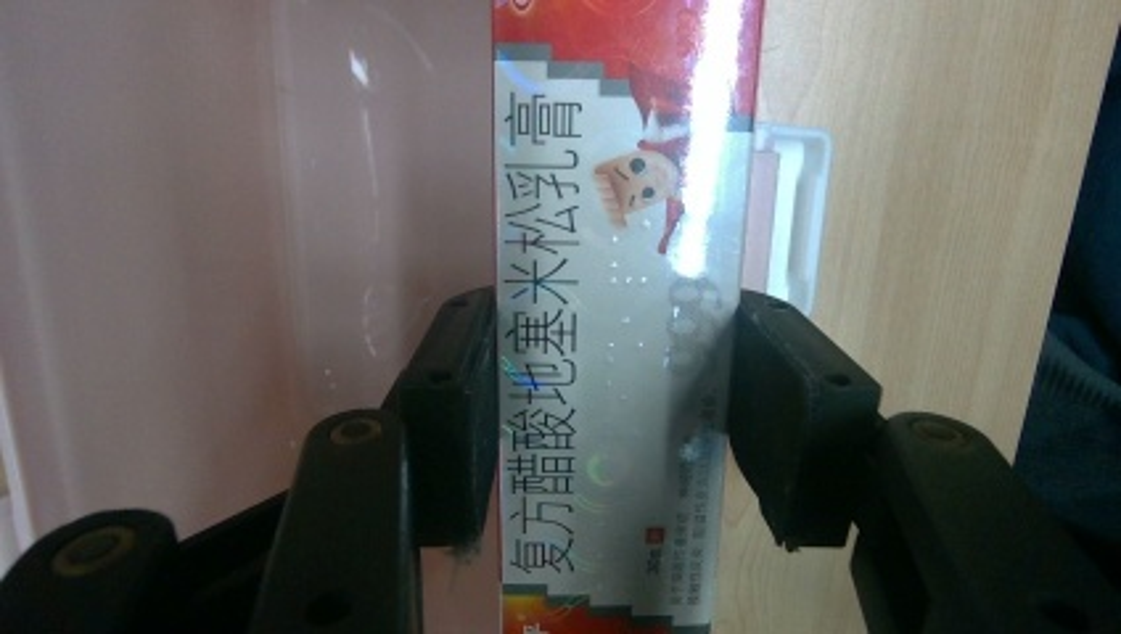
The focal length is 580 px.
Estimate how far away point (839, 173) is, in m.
0.233
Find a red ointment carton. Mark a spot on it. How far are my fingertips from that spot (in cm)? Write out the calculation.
Where the fingertips would meet: at (609, 355), depth ≈ 11.4 cm
Red ointment carton: at (625, 72), depth ≈ 8.5 cm
Forward = object depth − fingertip depth = 8.5 − 11.4 = -2.9 cm
Right of the fingertips ≈ 0.0 cm
Down from the fingertips ≈ -4.4 cm
Total distance = √(forward² + right² + down²) = √((-2.9)² + 0.0² + (-4.4)²) = 5.3 cm
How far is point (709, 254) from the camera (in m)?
0.090
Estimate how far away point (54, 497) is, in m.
0.134
